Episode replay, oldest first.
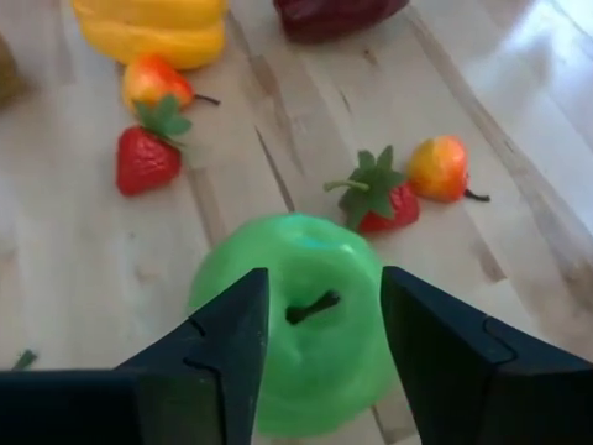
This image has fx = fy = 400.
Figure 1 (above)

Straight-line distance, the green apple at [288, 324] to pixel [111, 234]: 119mm.
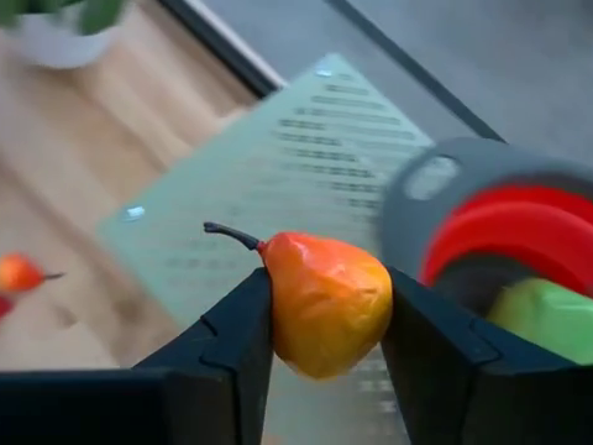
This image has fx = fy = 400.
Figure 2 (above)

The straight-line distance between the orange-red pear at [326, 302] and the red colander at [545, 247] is 216mm.
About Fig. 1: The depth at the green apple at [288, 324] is 123mm.
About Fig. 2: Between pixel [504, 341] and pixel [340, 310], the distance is 34mm.
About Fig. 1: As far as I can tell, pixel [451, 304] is 81mm from the camera.
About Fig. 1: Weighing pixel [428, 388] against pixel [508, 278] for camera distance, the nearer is pixel [428, 388].
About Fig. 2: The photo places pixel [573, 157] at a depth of 1705mm.
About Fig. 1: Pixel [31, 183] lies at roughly 207mm from the camera.
